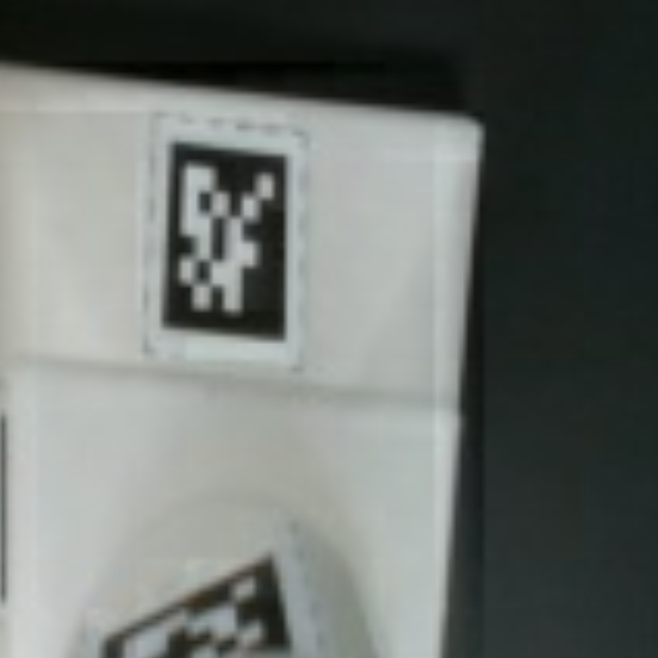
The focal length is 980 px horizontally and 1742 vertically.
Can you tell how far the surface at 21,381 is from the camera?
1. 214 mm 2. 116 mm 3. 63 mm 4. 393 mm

2

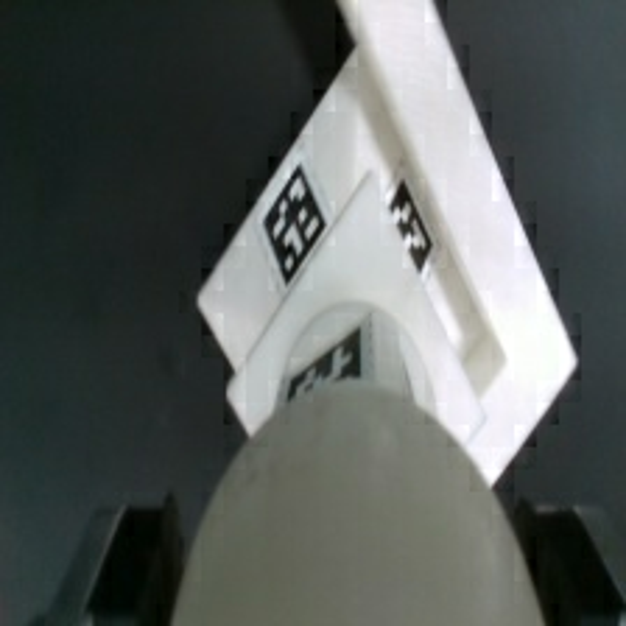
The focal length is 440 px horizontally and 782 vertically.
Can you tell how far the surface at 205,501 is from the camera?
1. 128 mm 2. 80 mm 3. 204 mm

3

